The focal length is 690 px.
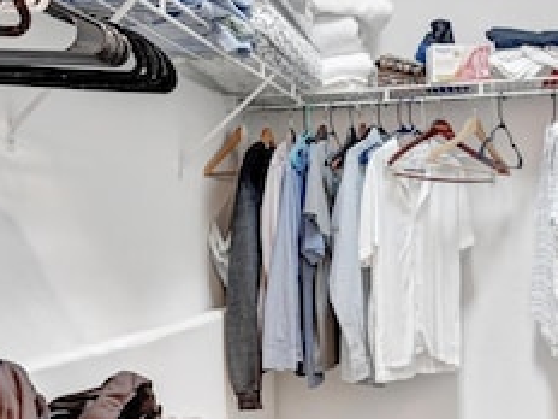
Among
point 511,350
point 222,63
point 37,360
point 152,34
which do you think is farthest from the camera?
point 511,350

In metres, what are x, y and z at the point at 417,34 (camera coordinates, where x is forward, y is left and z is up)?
(2.86, -0.57, 0.71)

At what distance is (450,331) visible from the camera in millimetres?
2480

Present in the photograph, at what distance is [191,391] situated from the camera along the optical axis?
210 centimetres

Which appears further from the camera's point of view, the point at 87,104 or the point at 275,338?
the point at 275,338

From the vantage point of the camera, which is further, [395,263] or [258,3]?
[395,263]

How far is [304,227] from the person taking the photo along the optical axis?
2439 mm

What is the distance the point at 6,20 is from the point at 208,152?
43.6 inches

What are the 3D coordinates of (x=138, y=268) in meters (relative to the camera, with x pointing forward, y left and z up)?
(1.99, 0.40, -0.17)

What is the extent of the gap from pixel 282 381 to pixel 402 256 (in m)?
0.87

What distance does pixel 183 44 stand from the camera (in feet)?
6.27

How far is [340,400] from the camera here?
286 cm

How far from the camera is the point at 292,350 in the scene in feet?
7.75

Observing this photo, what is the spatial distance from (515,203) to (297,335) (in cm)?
100

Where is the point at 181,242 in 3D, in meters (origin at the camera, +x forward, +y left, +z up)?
(2.29, 0.32, -0.11)

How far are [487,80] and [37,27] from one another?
1500 mm

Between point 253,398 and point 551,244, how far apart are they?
1.17 meters

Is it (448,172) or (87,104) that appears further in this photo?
(448,172)

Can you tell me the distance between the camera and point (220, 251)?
2533mm

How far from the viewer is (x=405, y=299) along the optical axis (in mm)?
2429

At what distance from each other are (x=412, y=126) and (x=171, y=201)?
1023 mm

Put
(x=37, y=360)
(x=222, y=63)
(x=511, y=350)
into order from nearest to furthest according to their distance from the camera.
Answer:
(x=37, y=360)
(x=222, y=63)
(x=511, y=350)

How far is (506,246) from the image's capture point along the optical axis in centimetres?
264
